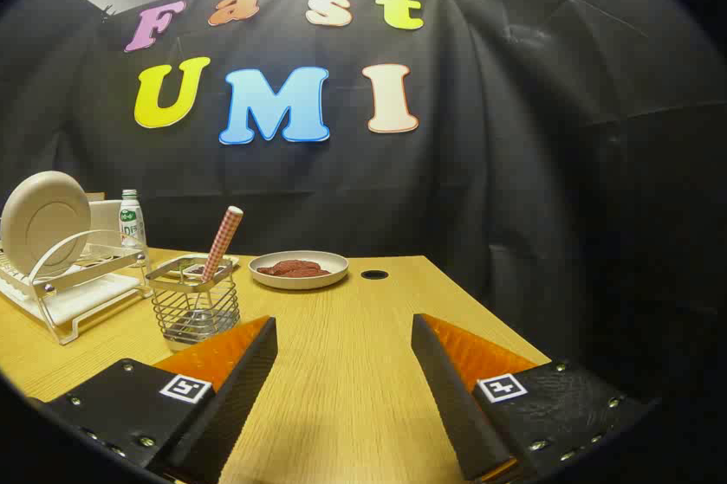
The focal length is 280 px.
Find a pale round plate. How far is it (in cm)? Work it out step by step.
Position in the image: (333, 262)
Edges: (249, 270), (347, 270)
Apparent size = 347 − 249 = 98 px
True size ≈ 19.0 cm
Distance from the camera = focal length × true size / apparent size = 280 × 19.0 / 98 = 54.3 cm
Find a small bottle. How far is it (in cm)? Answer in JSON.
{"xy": [133, 229], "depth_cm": 49.9}
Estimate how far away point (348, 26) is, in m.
0.893
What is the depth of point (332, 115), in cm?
86.3
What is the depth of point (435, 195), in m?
0.855
